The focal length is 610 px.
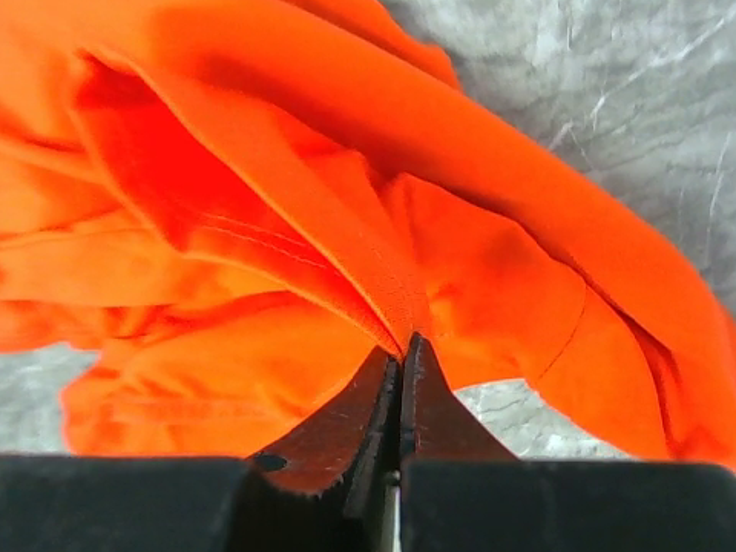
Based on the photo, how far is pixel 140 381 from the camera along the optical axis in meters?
0.262

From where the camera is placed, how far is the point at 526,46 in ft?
0.702

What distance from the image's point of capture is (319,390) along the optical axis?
25.3cm

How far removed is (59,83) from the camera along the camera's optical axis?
0.709 feet

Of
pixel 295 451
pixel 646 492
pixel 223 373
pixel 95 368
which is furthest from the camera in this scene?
pixel 95 368

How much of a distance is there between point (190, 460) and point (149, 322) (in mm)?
244

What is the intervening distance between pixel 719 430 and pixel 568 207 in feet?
0.302

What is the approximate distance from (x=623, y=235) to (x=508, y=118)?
0.062 metres

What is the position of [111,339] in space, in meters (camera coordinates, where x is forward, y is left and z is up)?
(0.275, 0.112, -0.028)

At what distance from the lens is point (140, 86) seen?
0.695ft

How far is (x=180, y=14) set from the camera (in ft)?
0.648

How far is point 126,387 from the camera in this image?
26.5 cm

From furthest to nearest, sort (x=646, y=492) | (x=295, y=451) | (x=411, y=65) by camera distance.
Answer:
(x=411, y=65) → (x=295, y=451) → (x=646, y=492)

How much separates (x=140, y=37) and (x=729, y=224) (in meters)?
0.217

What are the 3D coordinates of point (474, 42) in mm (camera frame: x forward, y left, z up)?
(218, -39, 86)

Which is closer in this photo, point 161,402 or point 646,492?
point 646,492

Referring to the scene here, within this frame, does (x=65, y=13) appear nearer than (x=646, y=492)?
No

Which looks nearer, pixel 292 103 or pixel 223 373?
pixel 292 103

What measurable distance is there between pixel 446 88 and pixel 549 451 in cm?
16.3

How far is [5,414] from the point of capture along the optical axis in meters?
0.345

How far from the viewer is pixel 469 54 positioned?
22.0cm

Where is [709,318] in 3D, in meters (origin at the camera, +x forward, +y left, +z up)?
(0.192, -0.114, -0.014)

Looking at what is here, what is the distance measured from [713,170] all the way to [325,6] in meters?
0.152
